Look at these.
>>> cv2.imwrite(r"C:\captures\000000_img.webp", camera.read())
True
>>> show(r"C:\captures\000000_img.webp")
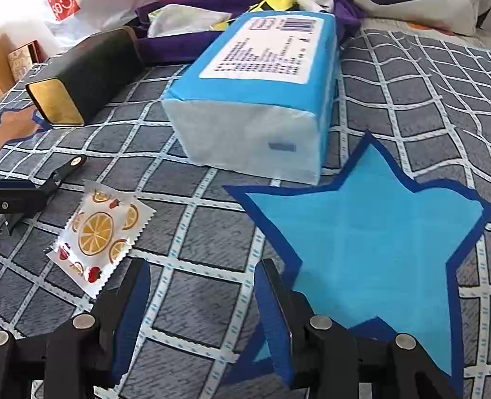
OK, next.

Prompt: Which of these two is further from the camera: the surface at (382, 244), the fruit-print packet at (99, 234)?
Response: The fruit-print packet at (99, 234).

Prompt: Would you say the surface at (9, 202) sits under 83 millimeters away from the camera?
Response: No.

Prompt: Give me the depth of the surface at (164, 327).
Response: About 128 millimeters.

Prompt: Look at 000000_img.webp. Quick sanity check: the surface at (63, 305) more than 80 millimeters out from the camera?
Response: Yes.

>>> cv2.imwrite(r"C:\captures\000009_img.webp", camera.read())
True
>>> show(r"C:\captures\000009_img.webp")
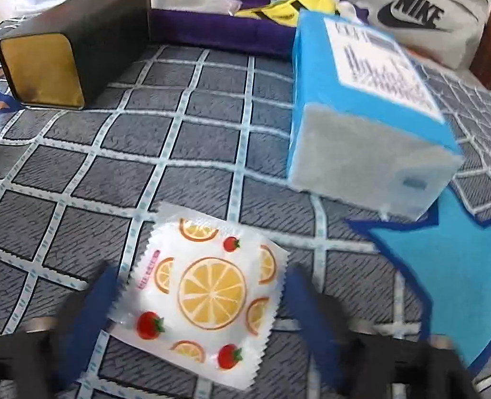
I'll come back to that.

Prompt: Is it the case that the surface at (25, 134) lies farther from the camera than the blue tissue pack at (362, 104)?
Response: Yes.

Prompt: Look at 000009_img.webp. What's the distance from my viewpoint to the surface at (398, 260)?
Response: About 134 millimeters.

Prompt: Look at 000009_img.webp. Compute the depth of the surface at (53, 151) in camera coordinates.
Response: About 148 millimeters.

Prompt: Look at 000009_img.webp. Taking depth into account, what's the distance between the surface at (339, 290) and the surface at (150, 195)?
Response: About 100 millimeters.

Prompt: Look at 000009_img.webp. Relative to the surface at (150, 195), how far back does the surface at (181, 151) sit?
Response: About 22 millimeters.

